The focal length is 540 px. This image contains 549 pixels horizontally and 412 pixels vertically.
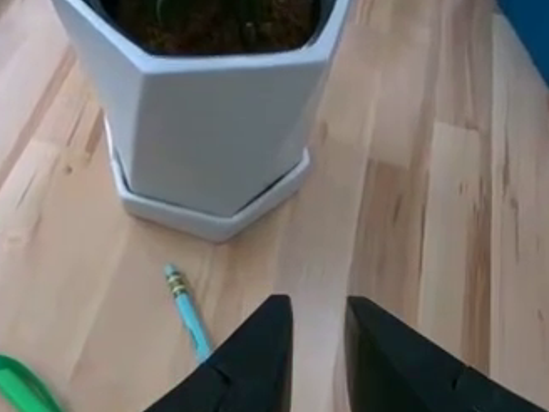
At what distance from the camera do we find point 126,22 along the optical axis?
0.262 m

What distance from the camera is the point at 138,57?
0.703ft

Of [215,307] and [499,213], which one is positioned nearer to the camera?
[215,307]

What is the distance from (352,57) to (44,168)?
245mm

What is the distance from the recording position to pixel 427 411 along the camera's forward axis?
0.063 metres

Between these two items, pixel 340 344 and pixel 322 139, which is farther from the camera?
pixel 322 139

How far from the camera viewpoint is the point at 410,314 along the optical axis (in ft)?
1.048

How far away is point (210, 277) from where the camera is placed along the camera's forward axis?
320 millimetres

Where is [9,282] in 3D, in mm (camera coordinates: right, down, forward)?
(-151, 44, 306)

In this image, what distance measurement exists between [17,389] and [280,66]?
7.94 inches

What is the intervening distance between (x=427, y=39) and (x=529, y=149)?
127 mm

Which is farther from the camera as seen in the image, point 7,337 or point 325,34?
point 7,337

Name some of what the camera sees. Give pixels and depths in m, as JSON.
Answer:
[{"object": "green pen", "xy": [24, 392], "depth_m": 0.265}, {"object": "teal pencil", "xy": [181, 300], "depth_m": 0.304}]

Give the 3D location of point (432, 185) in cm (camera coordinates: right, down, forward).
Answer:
(10.9, -1.4, 37.3)

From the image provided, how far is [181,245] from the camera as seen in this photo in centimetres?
32.9

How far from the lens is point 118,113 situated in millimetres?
267

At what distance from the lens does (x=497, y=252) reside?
1.146 ft

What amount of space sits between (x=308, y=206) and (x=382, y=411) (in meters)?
0.276
